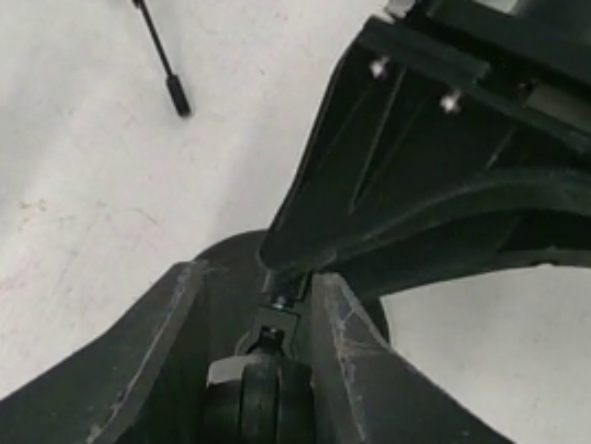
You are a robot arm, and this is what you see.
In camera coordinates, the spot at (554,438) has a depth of 0.42 m.
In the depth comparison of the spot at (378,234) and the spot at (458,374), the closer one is the spot at (378,234).
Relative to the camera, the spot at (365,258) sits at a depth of 0.28 m.
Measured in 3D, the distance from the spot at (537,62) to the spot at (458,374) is 0.24 m.
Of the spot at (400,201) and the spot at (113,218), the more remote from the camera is the spot at (113,218).
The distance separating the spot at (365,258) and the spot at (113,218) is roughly 0.22 m.
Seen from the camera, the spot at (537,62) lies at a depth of 0.23 m.
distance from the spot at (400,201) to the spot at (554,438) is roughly 0.23 m
